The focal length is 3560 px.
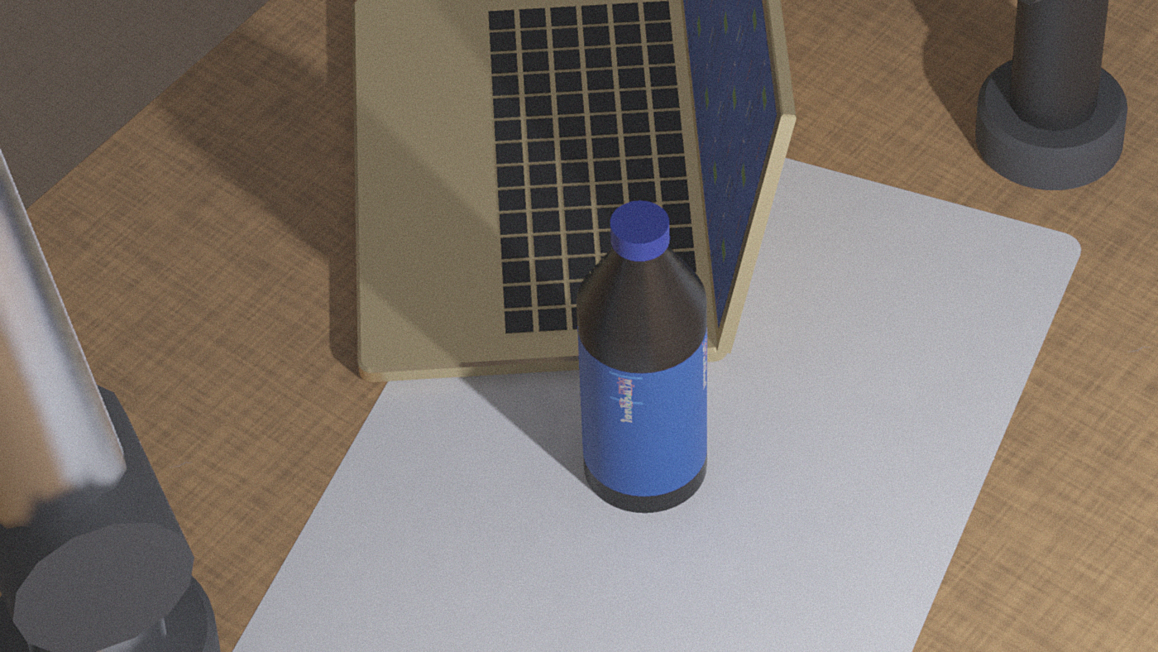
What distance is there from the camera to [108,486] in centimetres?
173.0

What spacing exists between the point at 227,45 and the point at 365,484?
0.362m

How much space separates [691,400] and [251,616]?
261 millimetres

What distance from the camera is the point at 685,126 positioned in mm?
2116

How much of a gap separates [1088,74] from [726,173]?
0.729 feet

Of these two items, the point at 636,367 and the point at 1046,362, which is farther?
the point at 1046,362

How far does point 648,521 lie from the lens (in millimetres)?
1935

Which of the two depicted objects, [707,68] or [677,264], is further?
[707,68]

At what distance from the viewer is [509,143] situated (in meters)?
2.109

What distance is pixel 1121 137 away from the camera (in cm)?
208.5

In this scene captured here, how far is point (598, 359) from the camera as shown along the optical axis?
1857 millimetres

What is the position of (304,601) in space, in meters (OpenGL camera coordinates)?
(-0.147, -0.147, -1.906)

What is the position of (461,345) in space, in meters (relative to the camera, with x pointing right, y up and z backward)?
(-0.066, -0.011, -2.007)

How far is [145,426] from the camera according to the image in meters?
1.990

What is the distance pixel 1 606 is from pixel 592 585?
1.025ft

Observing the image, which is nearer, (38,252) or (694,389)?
(38,252)

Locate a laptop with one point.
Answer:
(546, 165)

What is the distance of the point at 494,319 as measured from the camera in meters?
2.019
